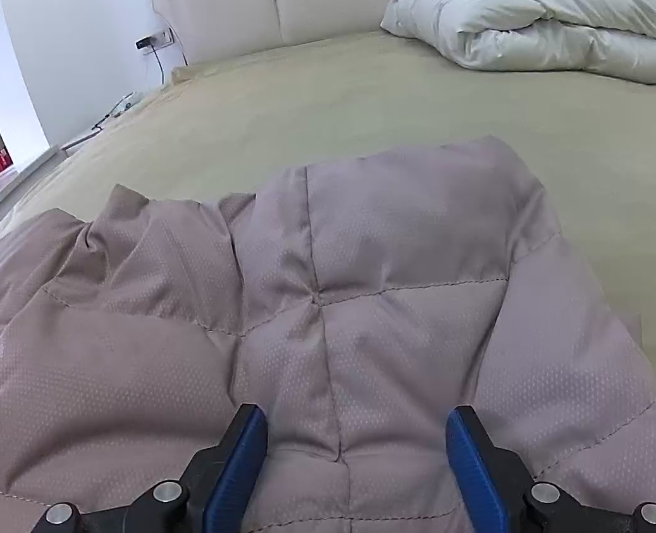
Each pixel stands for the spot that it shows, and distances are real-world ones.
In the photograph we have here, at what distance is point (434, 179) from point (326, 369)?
0.327 feet

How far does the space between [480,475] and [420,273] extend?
0.088 meters

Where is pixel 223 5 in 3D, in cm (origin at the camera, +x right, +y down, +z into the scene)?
(-44.0, -108.9, 131.0)

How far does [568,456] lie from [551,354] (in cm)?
3.6

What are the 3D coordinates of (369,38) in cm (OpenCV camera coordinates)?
(11.9, -74.1, 110.7)

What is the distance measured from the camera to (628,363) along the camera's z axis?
0.324 feet

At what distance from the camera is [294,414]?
125 mm

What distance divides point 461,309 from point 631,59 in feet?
2.448

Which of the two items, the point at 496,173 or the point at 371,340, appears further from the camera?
the point at 496,173

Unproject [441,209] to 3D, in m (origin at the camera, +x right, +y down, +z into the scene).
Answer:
(0.049, -0.026, 0.165)

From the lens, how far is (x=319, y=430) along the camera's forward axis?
0.121 m

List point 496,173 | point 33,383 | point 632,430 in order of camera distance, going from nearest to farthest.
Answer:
1. point 632,430
2. point 33,383
3. point 496,173

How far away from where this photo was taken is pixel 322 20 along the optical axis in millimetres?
1297

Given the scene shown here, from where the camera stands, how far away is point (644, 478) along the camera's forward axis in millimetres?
72

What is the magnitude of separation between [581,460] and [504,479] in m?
0.037

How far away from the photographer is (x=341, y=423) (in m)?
0.121

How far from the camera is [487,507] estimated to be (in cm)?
7.3

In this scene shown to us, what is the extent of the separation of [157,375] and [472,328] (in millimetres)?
120

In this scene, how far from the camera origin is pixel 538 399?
11.1cm

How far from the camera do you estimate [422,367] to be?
132 millimetres

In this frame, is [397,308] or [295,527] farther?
[397,308]

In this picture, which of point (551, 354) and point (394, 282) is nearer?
point (551, 354)

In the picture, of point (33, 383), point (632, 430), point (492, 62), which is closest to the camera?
point (632, 430)
